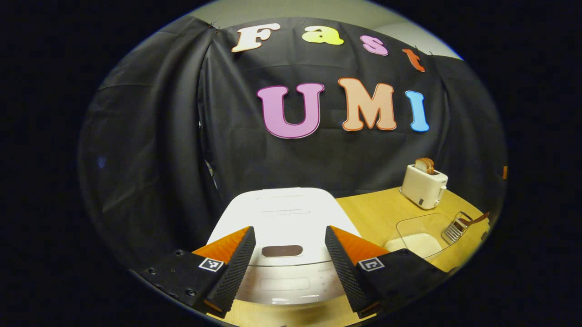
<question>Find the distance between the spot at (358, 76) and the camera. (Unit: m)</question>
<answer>0.515 meters</answer>
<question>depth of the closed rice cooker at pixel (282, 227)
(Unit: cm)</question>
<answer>21.3 centimeters</answer>
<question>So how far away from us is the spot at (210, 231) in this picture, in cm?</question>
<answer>56.1 centimeters</answer>
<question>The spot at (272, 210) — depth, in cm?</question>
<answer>26.0 centimeters</answer>
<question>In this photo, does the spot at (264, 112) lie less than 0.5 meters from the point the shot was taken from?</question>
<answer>no</answer>
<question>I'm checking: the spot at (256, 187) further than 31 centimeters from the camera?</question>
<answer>yes</answer>
